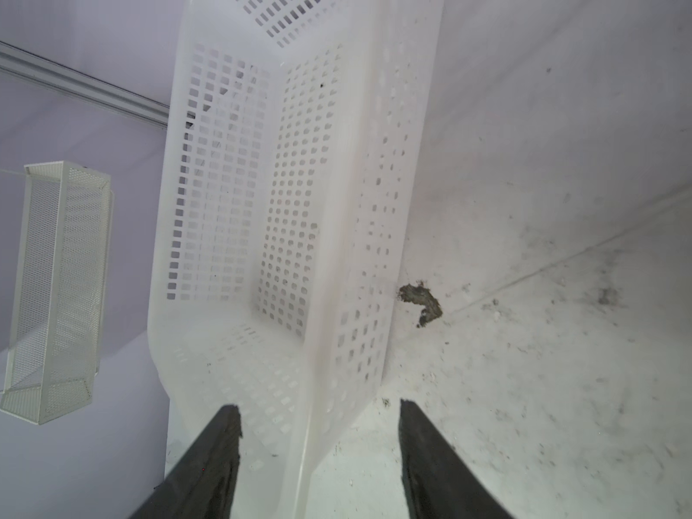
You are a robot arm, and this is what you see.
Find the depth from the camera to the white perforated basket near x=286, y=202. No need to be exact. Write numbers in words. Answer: Thirty centimetres
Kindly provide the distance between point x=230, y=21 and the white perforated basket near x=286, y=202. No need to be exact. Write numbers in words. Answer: Eighteen centimetres
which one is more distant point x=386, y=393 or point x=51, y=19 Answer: Point x=51, y=19
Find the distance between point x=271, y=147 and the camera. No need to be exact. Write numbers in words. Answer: Thirty-two centimetres
